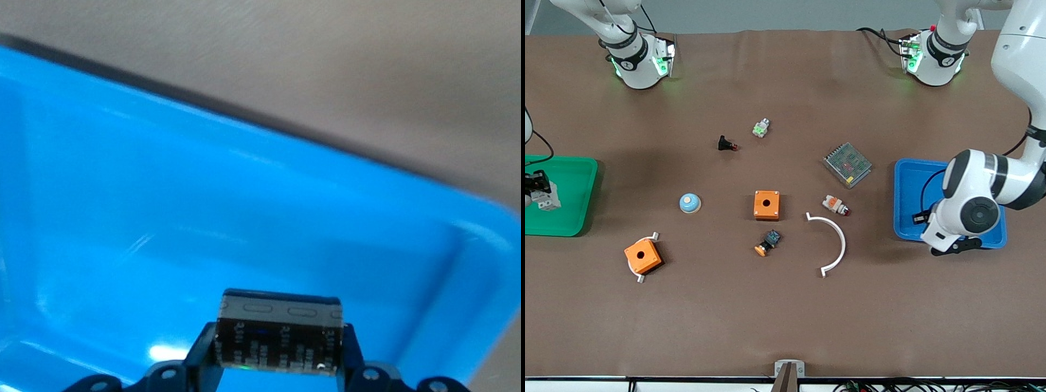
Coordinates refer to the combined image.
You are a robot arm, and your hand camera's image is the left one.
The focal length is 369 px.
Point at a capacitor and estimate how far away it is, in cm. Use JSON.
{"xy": [279, 333], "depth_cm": 12.9}
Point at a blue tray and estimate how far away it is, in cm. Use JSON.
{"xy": [119, 221], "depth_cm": 22.8}
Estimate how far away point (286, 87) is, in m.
0.18
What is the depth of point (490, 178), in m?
0.18
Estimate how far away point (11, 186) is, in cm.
23.3
